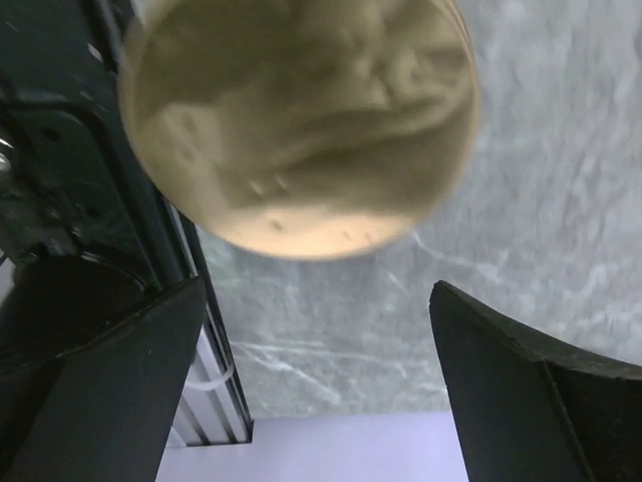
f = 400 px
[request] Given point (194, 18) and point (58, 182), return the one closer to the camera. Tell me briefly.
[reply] Point (194, 18), it seems.
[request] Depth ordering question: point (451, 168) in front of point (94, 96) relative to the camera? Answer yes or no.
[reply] Yes.
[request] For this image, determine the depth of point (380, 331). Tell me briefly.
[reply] 28.7 centimeters or so.
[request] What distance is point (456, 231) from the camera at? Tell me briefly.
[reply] About 21.6 centimeters.
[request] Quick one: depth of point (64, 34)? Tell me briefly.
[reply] 13.5 centimeters, roughly.
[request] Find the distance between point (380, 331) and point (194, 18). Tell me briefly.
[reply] approx 24.7 centimeters
